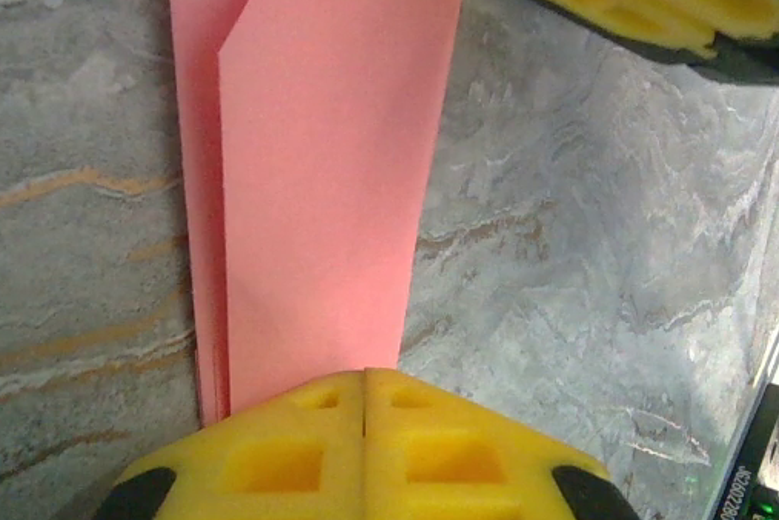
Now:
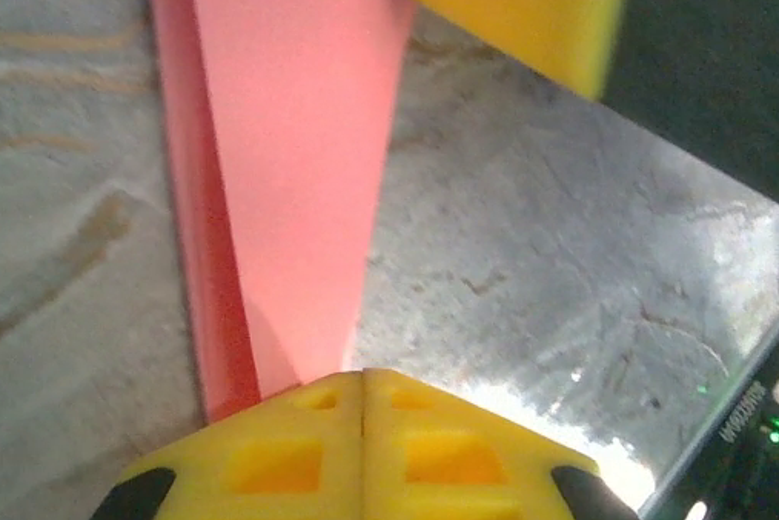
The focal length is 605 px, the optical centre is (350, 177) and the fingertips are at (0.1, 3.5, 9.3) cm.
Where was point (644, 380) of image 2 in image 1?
[645, 497]
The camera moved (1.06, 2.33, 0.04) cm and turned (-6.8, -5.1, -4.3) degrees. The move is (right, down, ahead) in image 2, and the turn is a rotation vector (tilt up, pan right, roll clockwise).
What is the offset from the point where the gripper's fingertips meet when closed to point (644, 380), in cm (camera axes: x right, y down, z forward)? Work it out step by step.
Match in image 1: (645, 497)
Lens distortion: small
With the camera's turn undone = (645, 497) rotated by (6.8, 5.1, 4.3) degrees = (673, 445)
Disparity in y = 445 − 380 = 65 px
Pixels from centre = 445 − 177 = 268 px
Depth = (focal length × move down − pixels from centre × move ahead) ÷ disparity = (605 × 2.33 − 268 × 0.04) ÷ 65 = (1409.65 − 10.72) ÷ 65 = 1398.93 ÷ 65 = 21.5 cm
Right of the camera ≈ 10.6 cm
Down from the camera ≈ 7.3 cm
Offset = (right, down, depth) − fingertips = (10.6, 7.3, 21.5) − (0.1, 3.5, 9.3) = (10.5, 3.8, 12.2) cm
Would closing now pinch that exact spot? no
